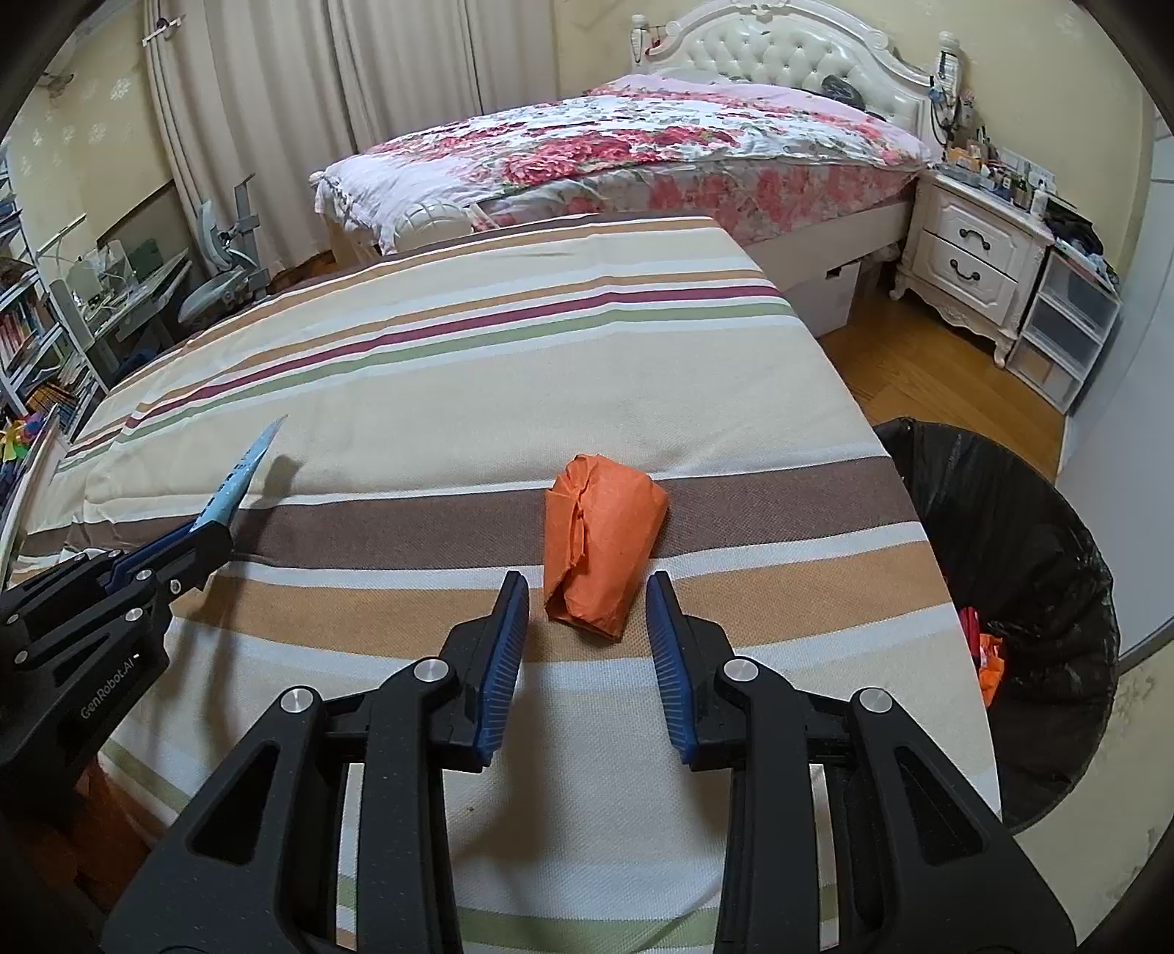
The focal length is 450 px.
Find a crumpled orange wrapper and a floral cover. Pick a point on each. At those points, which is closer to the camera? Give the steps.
Crumpled orange wrapper: pixel (599, 540), depth: about 12.6 cm
Floral cover: pixel (646, 155), depth: about 57.0 cm
Comparison: 12.6 < 57.0
Closer to the camera: crumpled orange wrapper
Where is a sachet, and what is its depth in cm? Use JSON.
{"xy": [239, 478], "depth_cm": 14.9}
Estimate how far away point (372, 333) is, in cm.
24.8
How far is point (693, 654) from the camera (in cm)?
8.4
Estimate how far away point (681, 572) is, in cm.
13.2
